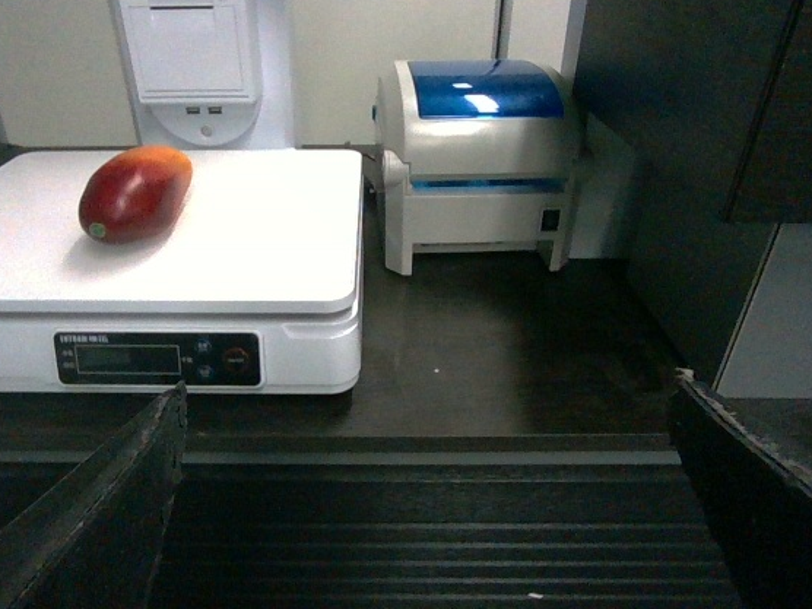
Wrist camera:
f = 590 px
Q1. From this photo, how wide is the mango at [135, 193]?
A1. About 0.069 m, judging by the image.

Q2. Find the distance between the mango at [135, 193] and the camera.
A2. Roughly 0.393 m.

